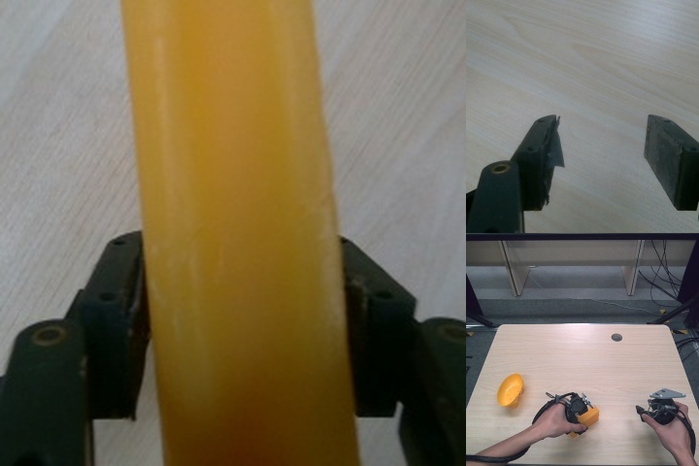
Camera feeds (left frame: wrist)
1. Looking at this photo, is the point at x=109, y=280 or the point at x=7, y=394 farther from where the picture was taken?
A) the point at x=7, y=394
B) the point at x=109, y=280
B) the point at x=109, y=280
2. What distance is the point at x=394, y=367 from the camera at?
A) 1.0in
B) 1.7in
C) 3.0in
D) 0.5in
C) 3.0in
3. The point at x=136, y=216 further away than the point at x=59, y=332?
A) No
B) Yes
B) Yes
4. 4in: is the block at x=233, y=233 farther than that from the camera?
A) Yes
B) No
B) No
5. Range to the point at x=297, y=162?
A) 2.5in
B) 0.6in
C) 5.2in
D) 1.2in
A) 2.5in
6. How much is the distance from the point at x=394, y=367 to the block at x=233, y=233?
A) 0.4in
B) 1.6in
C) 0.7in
B) 1.6in
